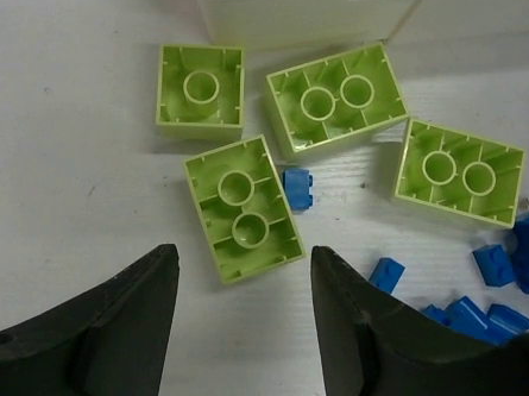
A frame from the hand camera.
Prompt: Which horizontal direction does the lime-green lego @ [453, 171] take toward the lime-green rectangular plastic brick @ [243, 207] in this image, right or left?
Response: Left.

Prompt: Is the lime-green rectangular plastic brick @ [243, 207] too wide to fit between gripper fingers that open to 2 in?
Response: Nope.

